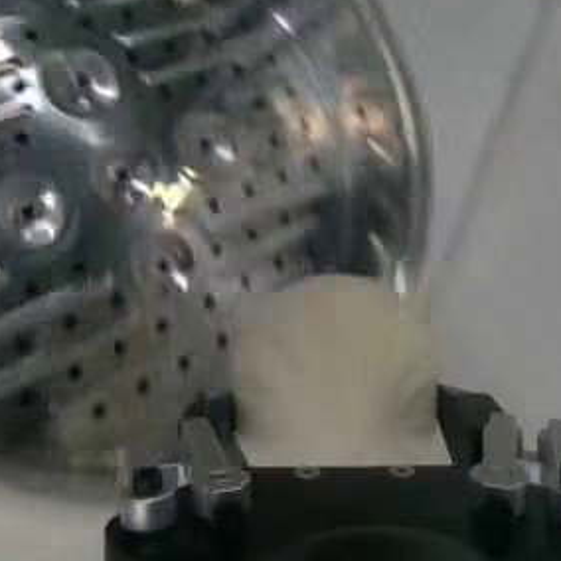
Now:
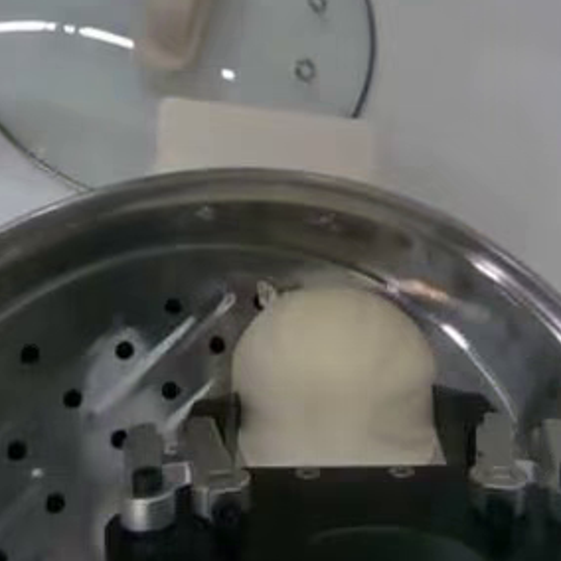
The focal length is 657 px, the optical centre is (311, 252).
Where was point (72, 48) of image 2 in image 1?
out of view
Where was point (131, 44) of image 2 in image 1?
out of view
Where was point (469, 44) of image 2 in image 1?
out of view
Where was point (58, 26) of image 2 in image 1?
out of view
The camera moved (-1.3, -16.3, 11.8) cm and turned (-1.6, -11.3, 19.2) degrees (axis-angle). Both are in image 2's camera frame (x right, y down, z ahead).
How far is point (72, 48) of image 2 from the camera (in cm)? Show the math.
Same point in image 1: out of view, so can't triangulate
Depth ≈ 42.2 cm
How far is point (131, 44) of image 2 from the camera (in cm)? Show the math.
Same point in image 1: out of view, so can't triangulate
Depth ≈ 43.2 cm
